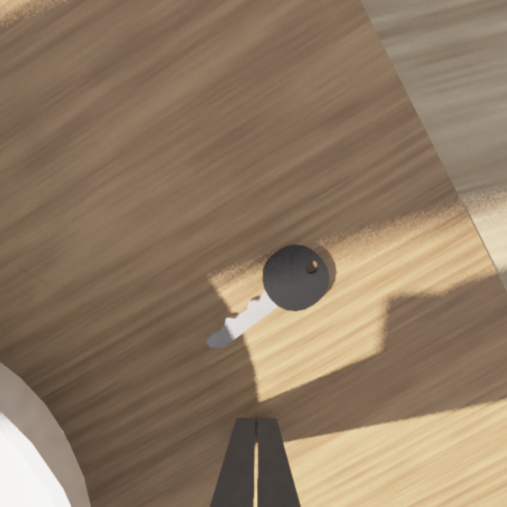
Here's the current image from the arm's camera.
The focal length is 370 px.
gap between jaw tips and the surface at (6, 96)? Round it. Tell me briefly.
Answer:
Right now, the surface at (6, 96) is 12cm from the gripper tips.
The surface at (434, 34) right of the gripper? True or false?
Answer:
True.
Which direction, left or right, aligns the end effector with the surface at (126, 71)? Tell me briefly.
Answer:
The surface at (126, 71) lies to the gripper's left.
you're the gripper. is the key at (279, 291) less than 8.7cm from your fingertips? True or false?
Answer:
True.
